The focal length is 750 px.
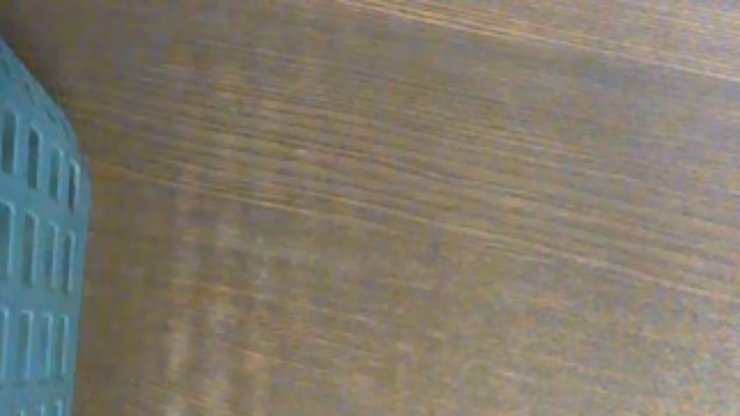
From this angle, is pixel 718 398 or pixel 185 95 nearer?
pixel 718 398

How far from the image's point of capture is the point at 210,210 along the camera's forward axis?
373 millimetres

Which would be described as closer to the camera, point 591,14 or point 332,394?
point 332,394

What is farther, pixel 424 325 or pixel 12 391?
pixel 424 325

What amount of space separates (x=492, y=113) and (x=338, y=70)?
80mm

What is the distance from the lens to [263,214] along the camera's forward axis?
372 mm

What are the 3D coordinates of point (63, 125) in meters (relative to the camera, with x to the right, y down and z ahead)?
(-0.139, -0.037, 0.332)

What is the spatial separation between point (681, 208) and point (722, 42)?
85mm

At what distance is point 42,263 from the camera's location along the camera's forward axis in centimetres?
30.0

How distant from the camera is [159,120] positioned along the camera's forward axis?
383 millimetres

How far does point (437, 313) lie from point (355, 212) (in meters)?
0.064

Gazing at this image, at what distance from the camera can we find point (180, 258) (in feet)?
1.209

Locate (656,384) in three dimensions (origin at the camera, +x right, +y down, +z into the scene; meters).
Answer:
(0.133, 0.083, 0.350)

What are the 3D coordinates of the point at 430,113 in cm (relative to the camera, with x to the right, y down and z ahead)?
(2.9, -4.6, 38.0)

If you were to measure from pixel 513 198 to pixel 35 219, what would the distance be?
0.218m

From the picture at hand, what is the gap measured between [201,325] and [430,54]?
0.178 meters

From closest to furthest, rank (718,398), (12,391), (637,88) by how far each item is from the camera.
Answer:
(12,391) → (718,398) → (637,88)

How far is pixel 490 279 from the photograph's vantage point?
1.189 feet

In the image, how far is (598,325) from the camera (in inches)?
14.04

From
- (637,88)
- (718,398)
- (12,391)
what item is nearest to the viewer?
(12,391)

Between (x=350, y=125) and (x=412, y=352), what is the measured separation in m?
0.117

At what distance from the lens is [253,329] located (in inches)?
14.19

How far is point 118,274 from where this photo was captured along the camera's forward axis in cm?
36.8
